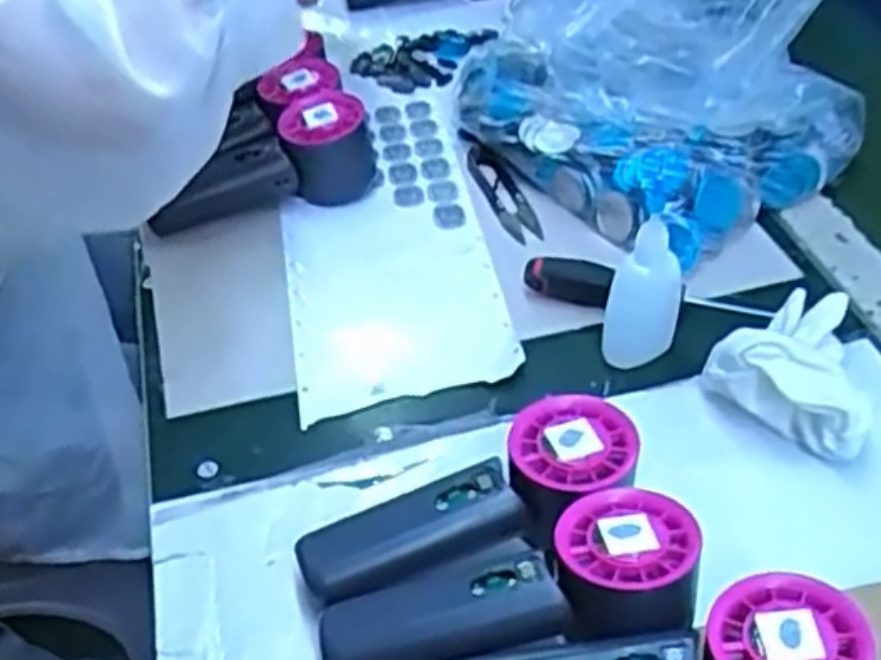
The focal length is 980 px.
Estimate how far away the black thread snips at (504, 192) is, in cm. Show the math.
Edges: (479, 143), (538, 239)
Physical size ≈ 7.4 cm
Size in the image = √((538 - 479)² + (239 - 143)²) = 113 px
Distance = focal length · physical size / size in the image = 980 · 7.4 / 113 = 64.2 cm
